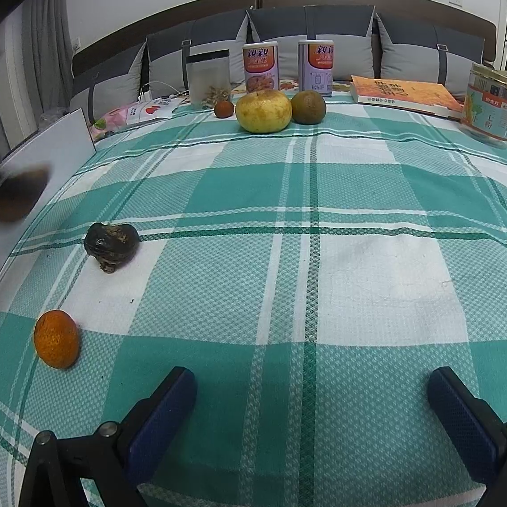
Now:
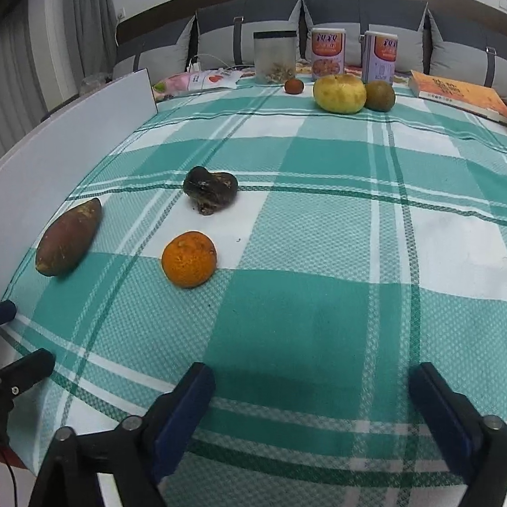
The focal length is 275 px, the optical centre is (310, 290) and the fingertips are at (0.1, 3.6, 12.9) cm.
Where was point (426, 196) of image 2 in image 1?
[344, 218]
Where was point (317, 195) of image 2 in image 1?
[215, 236]
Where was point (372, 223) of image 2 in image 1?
[270, 264]
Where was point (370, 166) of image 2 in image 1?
[281, 191]
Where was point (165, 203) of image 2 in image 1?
[78, 261]
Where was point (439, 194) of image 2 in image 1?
[362, 212]
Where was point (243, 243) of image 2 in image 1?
[136, 305]
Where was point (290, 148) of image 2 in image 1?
[200, 182]
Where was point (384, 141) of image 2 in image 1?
[304, 158]
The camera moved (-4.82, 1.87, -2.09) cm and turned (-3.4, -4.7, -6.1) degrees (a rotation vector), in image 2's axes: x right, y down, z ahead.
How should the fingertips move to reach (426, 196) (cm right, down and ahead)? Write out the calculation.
Same point in image 1: (344, 218)
Lens distortion: too large to triangulate
Estimated depth ≈ 19.1 cm
Right of the camera ≈ 9.0 cm
Down from the camera ≈ -7.3 cm
Offset = (right, down, depth) - fingertips = (9.0, -7.3, 19.1) - (0.1, 3.6, 12.9) = (8.9, -10.9, 6.2) cm
Between the fingers? no
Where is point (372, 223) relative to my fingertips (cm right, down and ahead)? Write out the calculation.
Same point in image 1: (270, 264)
Lens distortion: small
Without the rotation = (270, 264) rotated by (3.4, 4.7, 6.1) degrees = (296, 245)
Disparity in x = 296 - 372 = -76 px
Pixels from centre = 296 - 310 = -14 px
Depth = (focal length * move right - pixels from centre * move ahead) / disparity = (275 * (-4.82) - (-14) * (-2.09)) / (-76) = (-1325.5 - 29.26) / (-76) = -1354.76 / (-76) = 17.8 cm
Right of the camera ≈ 4.1 cm
Down from the camera ≈ -4.6 cm
Offset = (right, down, depth) - fingertips = (4.1, -4.6, 17.8) - (0.1, 3.6, 12.9) = (4.0, -8.2, 4.9) cm
Between the fingers? no
